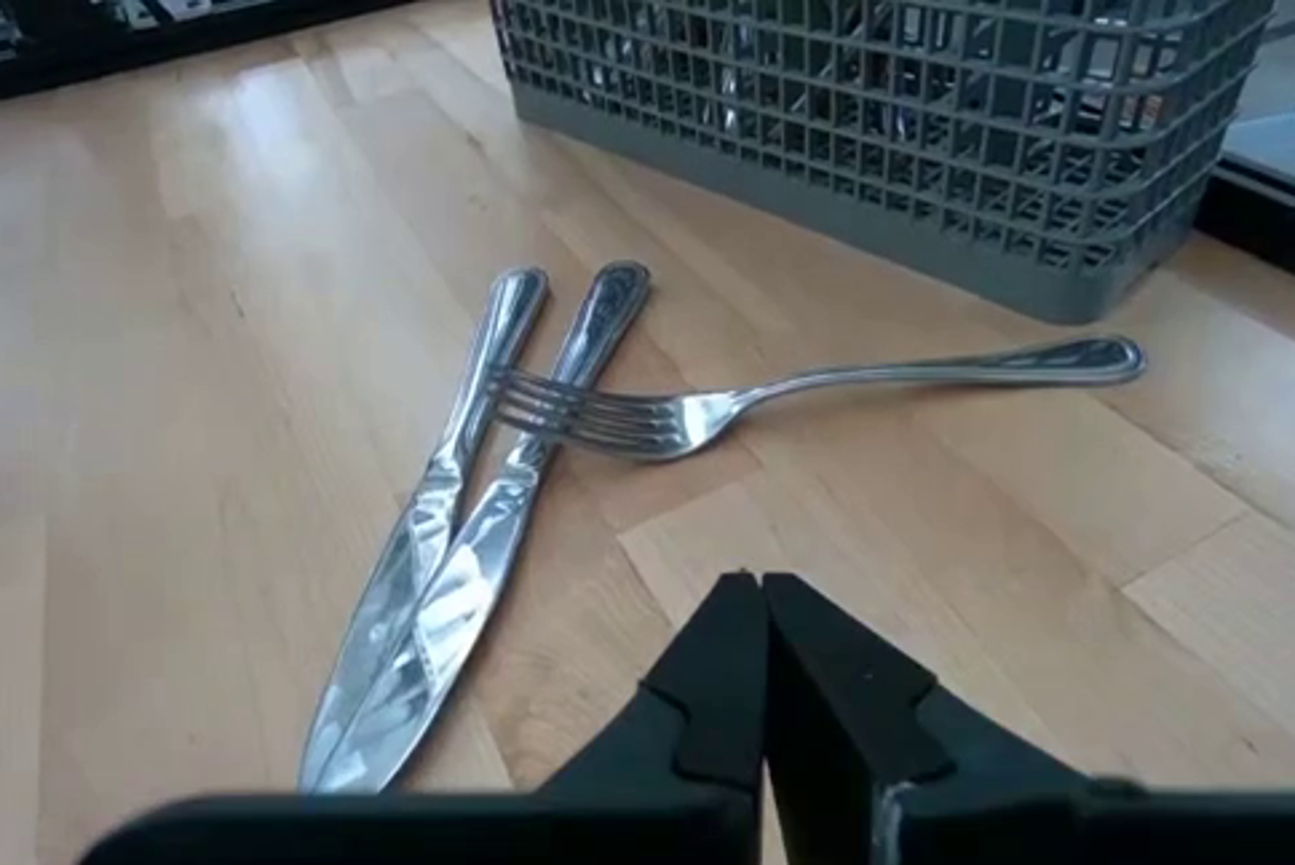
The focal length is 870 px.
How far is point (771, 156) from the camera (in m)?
0.324
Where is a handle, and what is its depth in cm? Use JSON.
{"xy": [1098, 360], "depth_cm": 26.1}
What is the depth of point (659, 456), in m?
0.248
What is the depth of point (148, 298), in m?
0.342
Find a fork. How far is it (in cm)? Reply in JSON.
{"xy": [635, 427], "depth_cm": 25.7}
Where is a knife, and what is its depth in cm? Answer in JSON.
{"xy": [450, 617], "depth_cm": 21.0}
